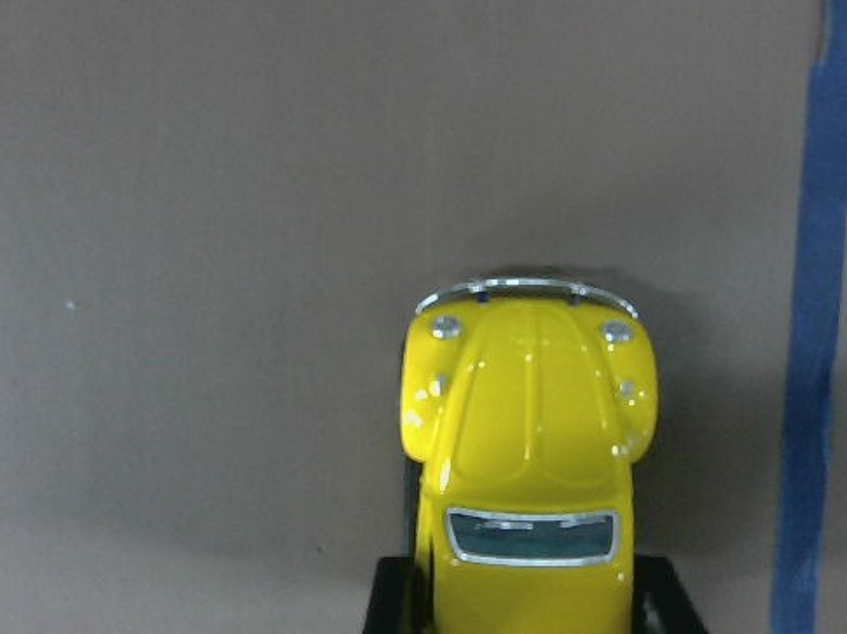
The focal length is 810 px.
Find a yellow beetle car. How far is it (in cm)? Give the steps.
Position in the image: (530, 372)
Endpoints: (418, 504), (631, 504)
Size in the image = 631 - 418 = 213 px
Real size ≈ 3.7 cm
Depth = focal length × real size / size in the image = 810 × 3.7 / 213 = 14.1 cm
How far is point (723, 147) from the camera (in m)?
0.16
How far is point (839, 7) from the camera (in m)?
0.16
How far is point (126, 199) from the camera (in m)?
0.16
